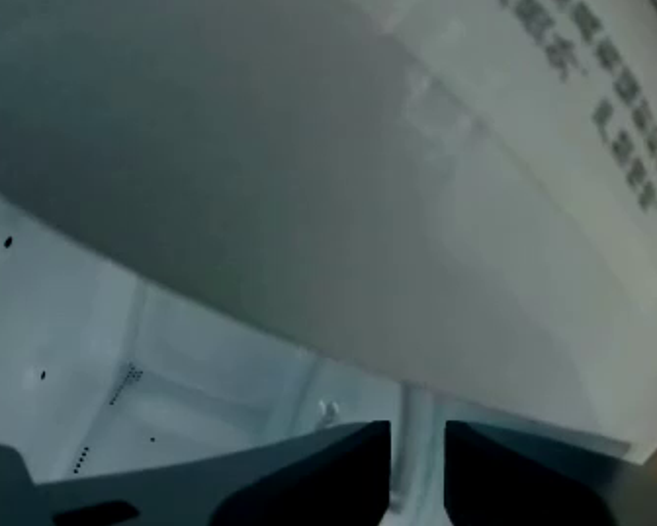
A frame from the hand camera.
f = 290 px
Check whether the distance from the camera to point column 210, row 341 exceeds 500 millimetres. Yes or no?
no
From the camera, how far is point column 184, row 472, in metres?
The z-distance from the camera to point column 184, row 472 is 0.056 metres.
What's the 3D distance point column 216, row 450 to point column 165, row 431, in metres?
distance from point column 216, row 450 to point column 165, row 431 is roughly 0.056 metres
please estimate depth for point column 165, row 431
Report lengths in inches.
The camera is separated from point column 165, row 431 by 11.0 inches.
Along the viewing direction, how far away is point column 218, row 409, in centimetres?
The camera sees point column 218, row 409 at a depth of 31.8 centimetres.
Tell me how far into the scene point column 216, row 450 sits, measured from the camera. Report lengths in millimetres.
The camera sees point column 216, row 450 at a depth of 290 millimetres.
